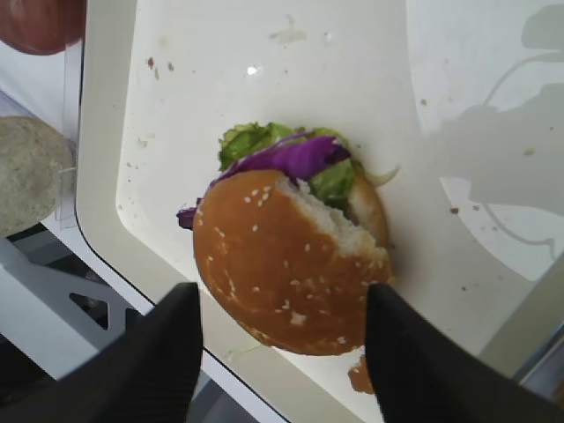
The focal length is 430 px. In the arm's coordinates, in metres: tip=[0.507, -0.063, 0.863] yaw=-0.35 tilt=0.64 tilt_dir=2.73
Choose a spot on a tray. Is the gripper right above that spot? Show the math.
Tray: pixel (104, 176)
Going straight down, the gripper lands at: (360, 255)
Gap right in the image: about -0.196 m
Gap up in the image: about -0.013 m (measured parallel to the ground, though from here the point appears above the landing spot)
Image right, in the arm's axes = (cos(yaw), sin(yaw)) = (cos(-0.35), sin(-0.35)) = (0.939, -0.343)
Image up, in the arm's axes = (-sin(yaw), cos(yaw)) = (0.343, 0.939)
Move = gap right * image right + gap up * image up = -0.196 * (0.939, -0.343) + (-0.013) * (0.343, 0.939) = (-0.189, 0.055) m
New position = tip + move = (0.507, -0.063) + (-0.189, 0.055) = (0.318, -0.008) m
Distance to move = sqrt((-0.189)^2 + 0.055^2) = 0.197 m
Lined up (within 0.02 m)? 0.197 >= 0.02, so no
